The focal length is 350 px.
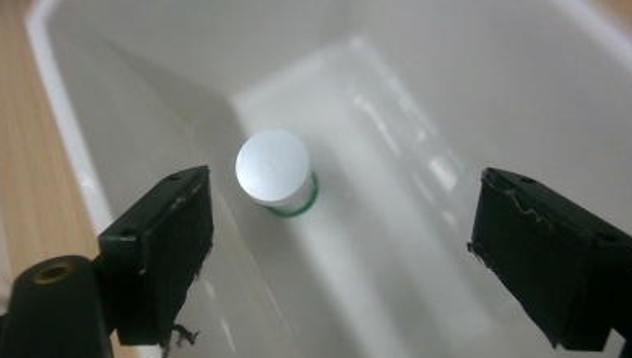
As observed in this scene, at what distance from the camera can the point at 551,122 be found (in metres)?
0.17

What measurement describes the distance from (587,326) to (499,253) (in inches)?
0.88

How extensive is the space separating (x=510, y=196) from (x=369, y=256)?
0.16 meters

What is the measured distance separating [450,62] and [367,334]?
168 millimetres

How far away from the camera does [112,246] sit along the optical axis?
62mm

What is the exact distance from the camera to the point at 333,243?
23.5 cm

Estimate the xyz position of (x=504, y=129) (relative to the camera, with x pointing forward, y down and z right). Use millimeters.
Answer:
(196, -27, 104)

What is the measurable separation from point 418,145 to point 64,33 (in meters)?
0.21

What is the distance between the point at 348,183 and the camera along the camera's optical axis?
247 mm

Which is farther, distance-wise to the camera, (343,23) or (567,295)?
(343,23)

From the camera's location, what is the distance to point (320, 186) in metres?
0.25

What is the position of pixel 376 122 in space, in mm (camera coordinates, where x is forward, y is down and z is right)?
(259, -41, 44)

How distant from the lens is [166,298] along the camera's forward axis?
0.233ft

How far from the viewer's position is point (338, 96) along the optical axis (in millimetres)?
268

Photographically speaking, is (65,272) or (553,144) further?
(553,144)

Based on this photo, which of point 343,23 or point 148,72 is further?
point 343,23

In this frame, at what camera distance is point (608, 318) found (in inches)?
2.61

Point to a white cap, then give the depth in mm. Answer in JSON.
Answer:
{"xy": [273, 168], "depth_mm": 200}
